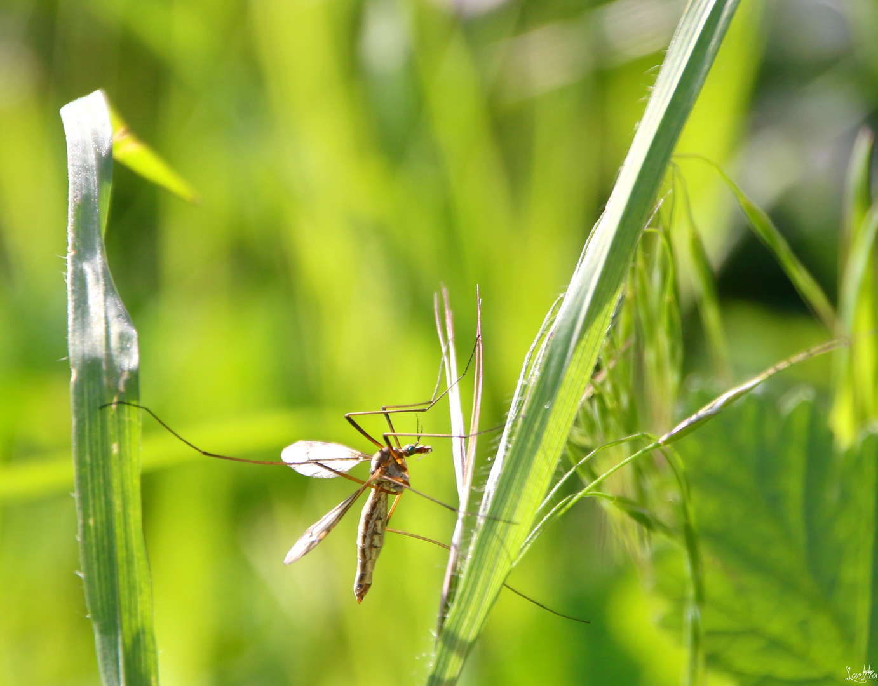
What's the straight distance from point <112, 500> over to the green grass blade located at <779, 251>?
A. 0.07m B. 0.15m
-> A
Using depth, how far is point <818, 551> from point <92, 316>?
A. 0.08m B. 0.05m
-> A
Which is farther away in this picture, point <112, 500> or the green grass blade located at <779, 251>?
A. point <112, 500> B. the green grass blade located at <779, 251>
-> B
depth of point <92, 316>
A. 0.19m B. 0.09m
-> B
